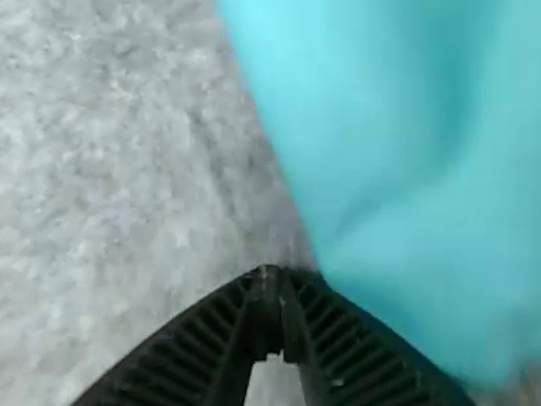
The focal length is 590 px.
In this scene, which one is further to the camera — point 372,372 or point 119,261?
point 119,261

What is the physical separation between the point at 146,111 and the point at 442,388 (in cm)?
7.7

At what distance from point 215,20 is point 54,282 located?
2.53 inches

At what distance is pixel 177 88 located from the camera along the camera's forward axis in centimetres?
12.3

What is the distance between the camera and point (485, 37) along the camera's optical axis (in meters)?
0.116

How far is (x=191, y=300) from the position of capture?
0.129 metres

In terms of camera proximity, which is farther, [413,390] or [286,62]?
[286,62]

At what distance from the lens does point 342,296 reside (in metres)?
0.116

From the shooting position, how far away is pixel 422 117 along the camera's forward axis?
4.61 inches

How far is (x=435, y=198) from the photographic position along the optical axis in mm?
118

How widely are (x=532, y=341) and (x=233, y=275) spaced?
0.205ft

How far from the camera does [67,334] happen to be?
131 millimetres

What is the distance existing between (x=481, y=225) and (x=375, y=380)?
0.139 ft

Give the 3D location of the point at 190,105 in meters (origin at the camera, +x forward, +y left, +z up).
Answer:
(0.124, 0.016, 0.020)

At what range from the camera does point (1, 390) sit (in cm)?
13.3

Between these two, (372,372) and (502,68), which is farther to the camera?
(502,68)

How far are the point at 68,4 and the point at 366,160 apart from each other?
6.7 centimetres

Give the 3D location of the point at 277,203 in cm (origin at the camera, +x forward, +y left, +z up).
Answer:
(12.6, -0.1, 0.0)

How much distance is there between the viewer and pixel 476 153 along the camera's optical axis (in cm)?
11.8

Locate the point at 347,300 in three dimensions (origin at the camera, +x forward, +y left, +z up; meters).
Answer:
(0.115, -0.015, -0.019)

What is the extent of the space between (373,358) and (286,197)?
4.0 centimetres
